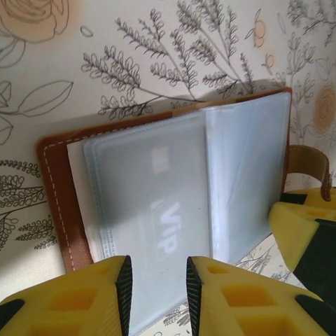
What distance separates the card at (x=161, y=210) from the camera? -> 0.123 metres
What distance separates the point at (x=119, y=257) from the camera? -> 0.087 metres
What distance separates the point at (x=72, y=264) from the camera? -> 0.106 metres
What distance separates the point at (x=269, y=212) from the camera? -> 0.186 metres
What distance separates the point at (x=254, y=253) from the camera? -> 0.202 metres
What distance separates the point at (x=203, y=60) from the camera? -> 0.131 metres
